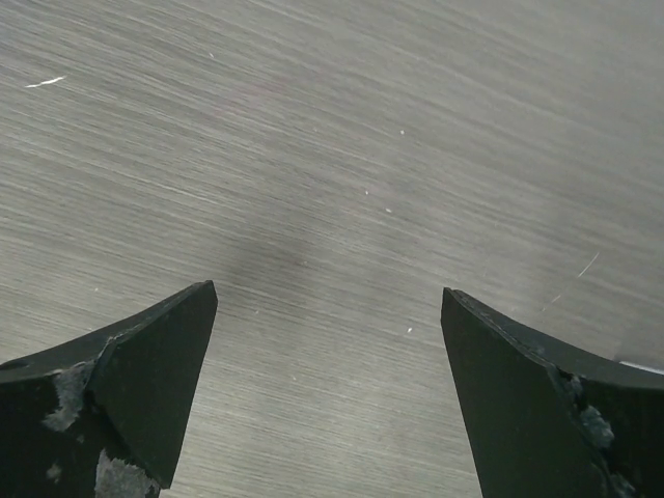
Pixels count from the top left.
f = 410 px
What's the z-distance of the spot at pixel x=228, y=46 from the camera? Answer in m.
0.30 m.
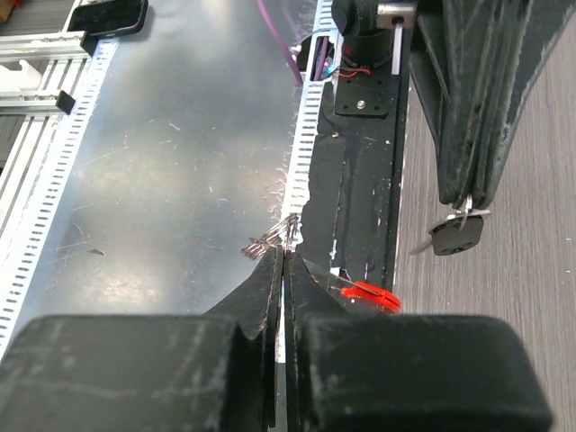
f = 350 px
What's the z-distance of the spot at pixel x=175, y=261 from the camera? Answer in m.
0.44 m.
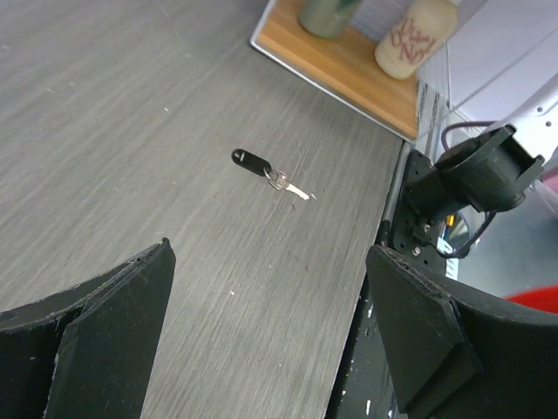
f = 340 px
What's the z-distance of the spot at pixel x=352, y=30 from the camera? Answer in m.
0.60 m.
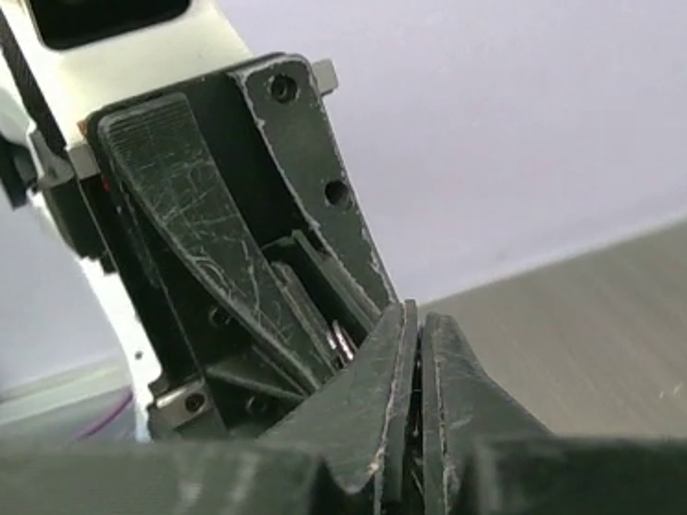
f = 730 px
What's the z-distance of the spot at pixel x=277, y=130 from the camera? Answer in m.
0.19 m.
